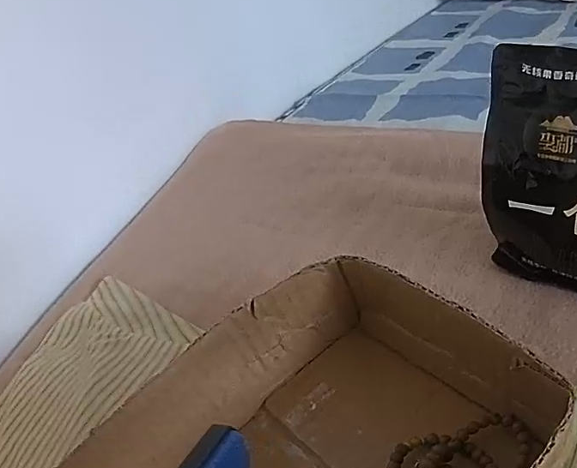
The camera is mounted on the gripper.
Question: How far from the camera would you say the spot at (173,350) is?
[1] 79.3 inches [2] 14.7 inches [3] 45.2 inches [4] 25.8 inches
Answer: 2

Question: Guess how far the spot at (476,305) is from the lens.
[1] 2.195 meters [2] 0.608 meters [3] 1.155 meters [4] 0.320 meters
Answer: 4

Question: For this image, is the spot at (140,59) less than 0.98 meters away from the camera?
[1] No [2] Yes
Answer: 2

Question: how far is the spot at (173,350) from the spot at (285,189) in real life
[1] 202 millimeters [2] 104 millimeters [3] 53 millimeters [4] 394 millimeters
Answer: 1

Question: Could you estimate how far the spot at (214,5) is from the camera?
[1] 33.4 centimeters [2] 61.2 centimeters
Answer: 2

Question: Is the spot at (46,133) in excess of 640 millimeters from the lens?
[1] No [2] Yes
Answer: 1

